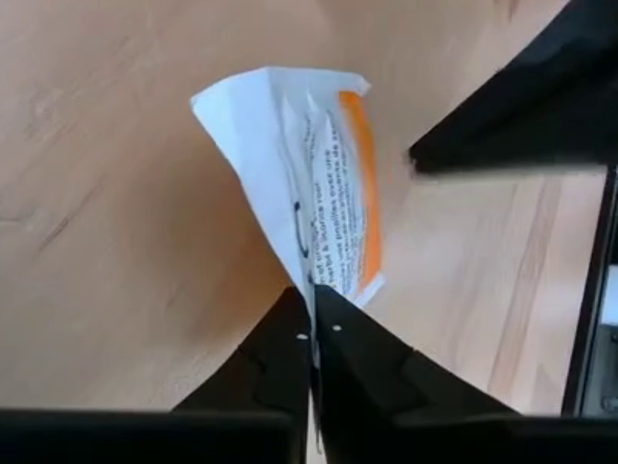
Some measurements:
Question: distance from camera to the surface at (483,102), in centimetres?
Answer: 13.6 centimetres.

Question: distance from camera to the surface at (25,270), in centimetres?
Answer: 7.9 centimetres.

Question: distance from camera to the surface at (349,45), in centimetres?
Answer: 14.7 centimetres.

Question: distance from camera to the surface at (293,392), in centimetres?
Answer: 6.2 centimetres.

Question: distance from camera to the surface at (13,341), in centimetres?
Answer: 7.7 centimetres.

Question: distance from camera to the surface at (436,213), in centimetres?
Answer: 18.4 centimetres.

